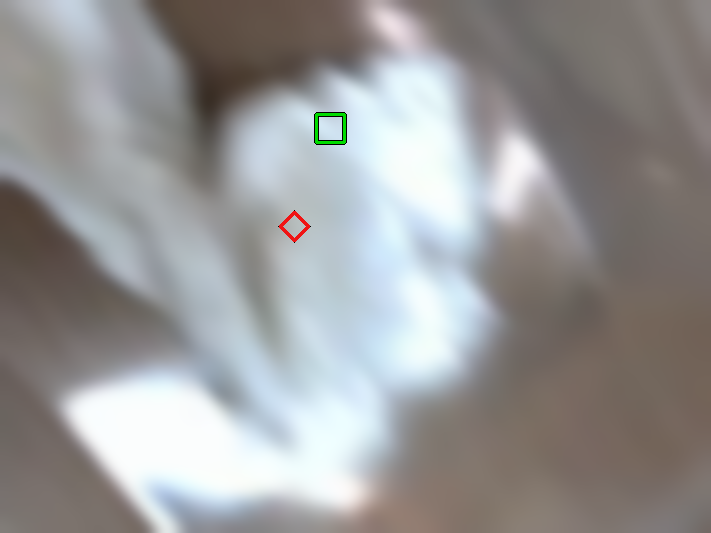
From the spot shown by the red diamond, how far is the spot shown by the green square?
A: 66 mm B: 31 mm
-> B
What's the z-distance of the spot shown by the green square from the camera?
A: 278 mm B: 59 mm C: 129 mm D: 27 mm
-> A
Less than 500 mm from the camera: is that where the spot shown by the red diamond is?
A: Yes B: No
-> A
